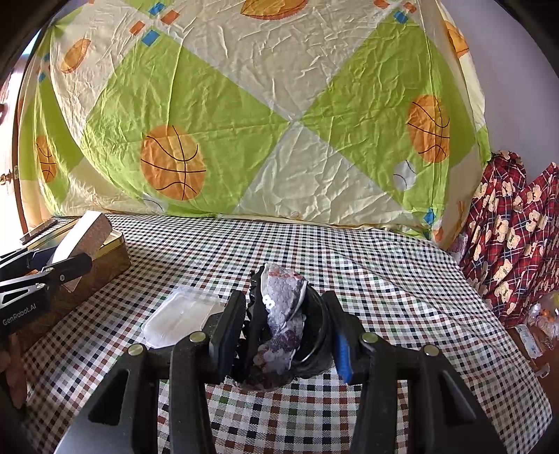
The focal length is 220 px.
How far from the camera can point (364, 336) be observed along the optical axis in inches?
2.86

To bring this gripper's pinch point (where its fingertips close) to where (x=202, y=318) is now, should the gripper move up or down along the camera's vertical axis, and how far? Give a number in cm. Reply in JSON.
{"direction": "down", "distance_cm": 3.6}

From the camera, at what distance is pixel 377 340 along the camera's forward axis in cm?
7.0

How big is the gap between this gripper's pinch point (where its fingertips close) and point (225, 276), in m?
0.17

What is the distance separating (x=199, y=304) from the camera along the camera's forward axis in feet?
0.65

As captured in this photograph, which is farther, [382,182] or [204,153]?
[382,182]

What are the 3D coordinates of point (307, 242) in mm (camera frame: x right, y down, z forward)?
(45, 4, 379)

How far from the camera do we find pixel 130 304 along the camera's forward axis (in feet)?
0.66

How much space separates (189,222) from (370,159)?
396mm

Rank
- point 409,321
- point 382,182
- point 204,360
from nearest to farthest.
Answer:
1. point 204,360
2. point 409,321
3. point 382,182

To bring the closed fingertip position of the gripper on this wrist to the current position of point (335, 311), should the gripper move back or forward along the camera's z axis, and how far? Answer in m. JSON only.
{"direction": "back", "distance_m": 0.037}

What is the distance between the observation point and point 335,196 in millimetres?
412

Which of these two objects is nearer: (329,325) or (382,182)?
(329,325)

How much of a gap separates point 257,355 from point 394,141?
44.7cm

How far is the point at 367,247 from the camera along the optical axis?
1.223ft

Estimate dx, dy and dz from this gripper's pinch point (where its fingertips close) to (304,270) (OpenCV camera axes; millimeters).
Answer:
(31, 6, 179)

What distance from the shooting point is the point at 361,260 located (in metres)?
0.34

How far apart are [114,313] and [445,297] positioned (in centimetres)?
45.3

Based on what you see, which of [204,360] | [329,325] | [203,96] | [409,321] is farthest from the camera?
[203,96]

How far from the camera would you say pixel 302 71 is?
1.003 feet

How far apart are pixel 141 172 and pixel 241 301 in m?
0.43

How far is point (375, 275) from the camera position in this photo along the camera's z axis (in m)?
0.30

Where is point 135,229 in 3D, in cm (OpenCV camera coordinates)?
(-31.2, -2.3, 38.1)

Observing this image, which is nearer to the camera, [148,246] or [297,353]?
[297,353]

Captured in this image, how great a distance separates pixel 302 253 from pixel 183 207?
0.27m

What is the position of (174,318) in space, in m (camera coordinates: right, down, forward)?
(-0.101, 0.073, 0.174)

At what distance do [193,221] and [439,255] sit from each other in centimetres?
52.6
